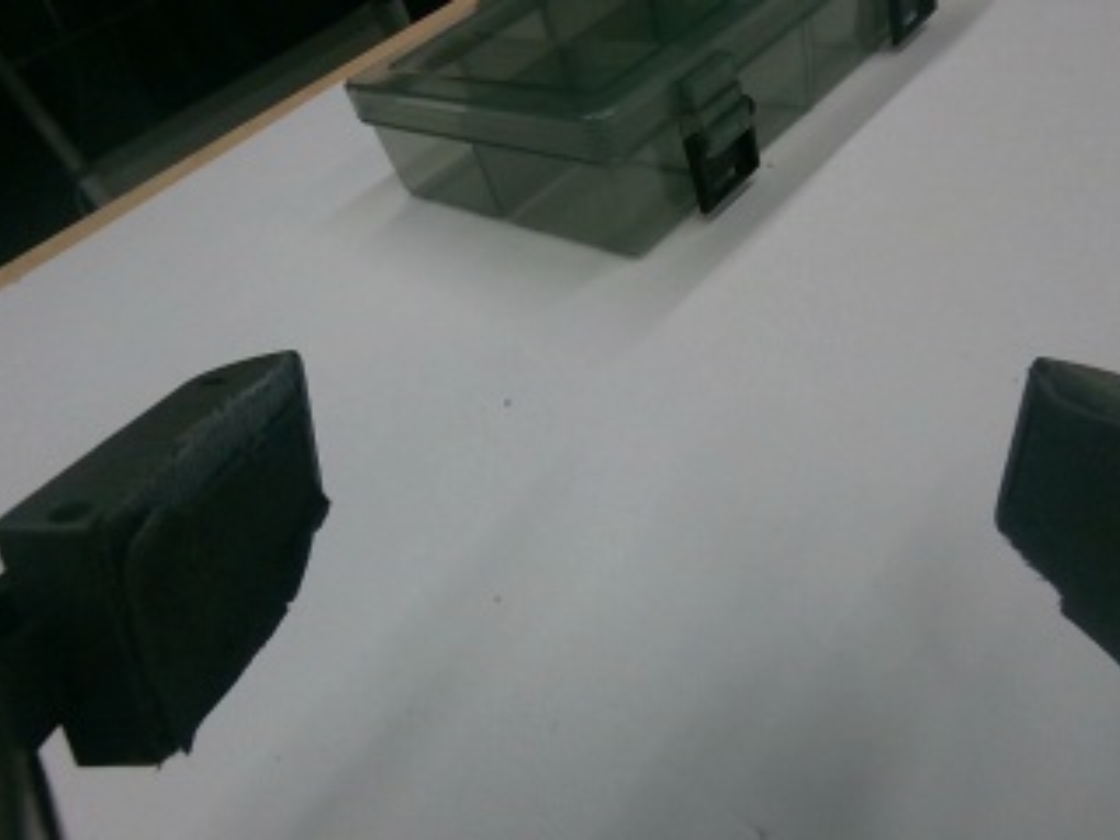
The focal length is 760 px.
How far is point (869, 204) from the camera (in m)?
0.221
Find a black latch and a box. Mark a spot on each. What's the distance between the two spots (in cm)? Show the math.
Black latch: at (722, 148), depth ≈ 22.1 cm
Box: at (575, 117), depth ≈ 20.2 cm
Offset in the image plane ≈ 4.2 cm
Depth offset = 22.1 - 20.2 = 1.9 cm
Total distance = √(offset in the image plane² + depth offset²) = √(4.2² + 1.9²) = 4.6 cm
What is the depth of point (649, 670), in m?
0.138
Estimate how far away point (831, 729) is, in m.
0.123
